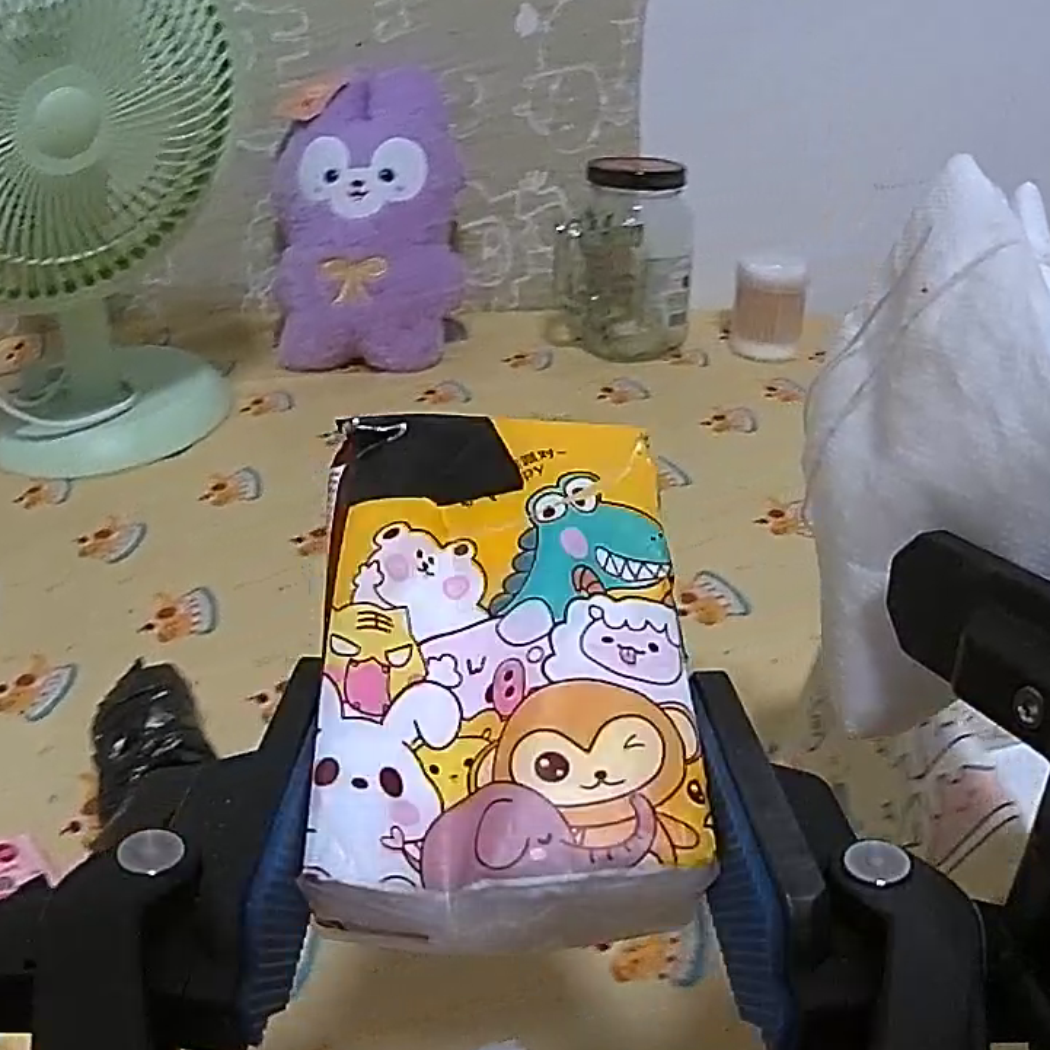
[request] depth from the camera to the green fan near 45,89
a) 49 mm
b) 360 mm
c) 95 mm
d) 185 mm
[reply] b
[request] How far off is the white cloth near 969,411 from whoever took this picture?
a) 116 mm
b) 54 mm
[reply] a
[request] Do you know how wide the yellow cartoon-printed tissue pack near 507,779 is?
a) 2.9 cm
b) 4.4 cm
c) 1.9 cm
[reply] b
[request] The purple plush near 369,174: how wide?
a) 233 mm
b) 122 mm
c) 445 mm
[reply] b
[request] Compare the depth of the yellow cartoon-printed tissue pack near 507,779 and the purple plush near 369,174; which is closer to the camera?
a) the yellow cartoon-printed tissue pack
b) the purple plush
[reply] a
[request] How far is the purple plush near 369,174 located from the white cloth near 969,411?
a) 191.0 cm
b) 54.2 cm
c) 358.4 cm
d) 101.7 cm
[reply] b
